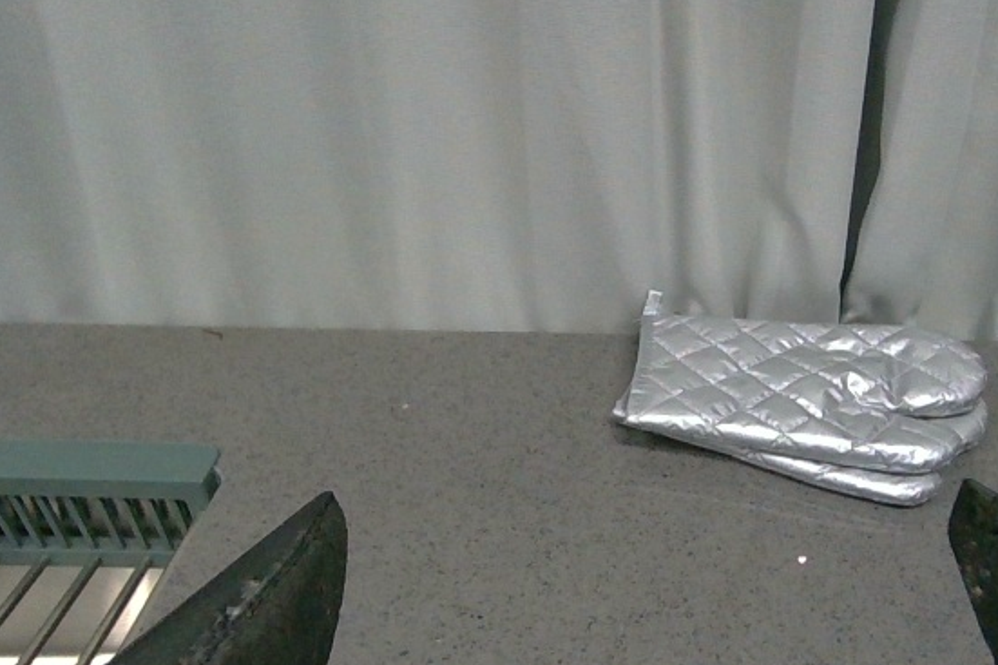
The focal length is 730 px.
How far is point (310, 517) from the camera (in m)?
0.089
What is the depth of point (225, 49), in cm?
52.8
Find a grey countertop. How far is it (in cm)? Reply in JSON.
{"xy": [500, 530], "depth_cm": 44.6}
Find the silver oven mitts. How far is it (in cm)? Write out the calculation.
Location: (808, 395)
Edges: (637, 345), (979, 436)
Size in the image = √((979 - 637)² + (436 - 345)²) = 354 px
Physical size ≈ 24.6 cm
Distance from the camera = focal length · physical size / size in the image = 730 · 24.6 / 354 = 50.7 cm
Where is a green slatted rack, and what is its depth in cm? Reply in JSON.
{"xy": [84, 511], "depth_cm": 47.3}
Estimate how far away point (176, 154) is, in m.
0.572
